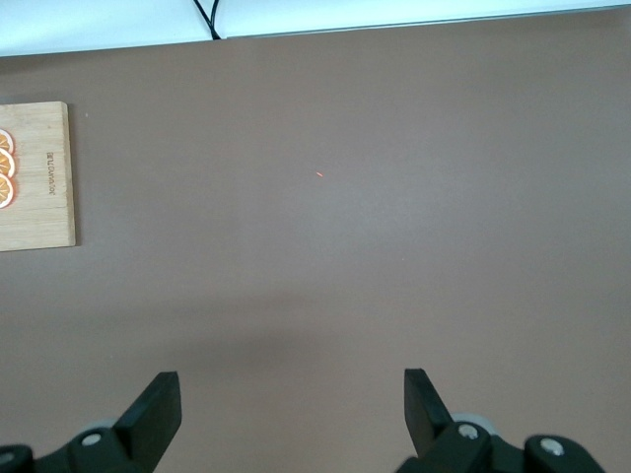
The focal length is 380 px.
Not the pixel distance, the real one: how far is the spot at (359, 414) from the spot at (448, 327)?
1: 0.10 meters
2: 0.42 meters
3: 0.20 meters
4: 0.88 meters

3: 0.20 meters

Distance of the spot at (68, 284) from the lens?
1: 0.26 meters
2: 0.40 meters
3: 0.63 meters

3: 0.63 meters

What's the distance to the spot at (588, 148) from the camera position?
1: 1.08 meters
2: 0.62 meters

2: 0.62 meters

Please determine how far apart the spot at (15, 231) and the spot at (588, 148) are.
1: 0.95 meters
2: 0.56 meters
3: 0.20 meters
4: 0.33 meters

1: 0.95 meters

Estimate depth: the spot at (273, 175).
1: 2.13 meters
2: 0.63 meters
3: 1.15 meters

2: 0.63 meters

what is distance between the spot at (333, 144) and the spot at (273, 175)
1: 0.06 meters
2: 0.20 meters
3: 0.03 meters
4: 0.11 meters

4: 0.11 meters

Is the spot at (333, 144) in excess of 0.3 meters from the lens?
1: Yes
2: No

1: Yes

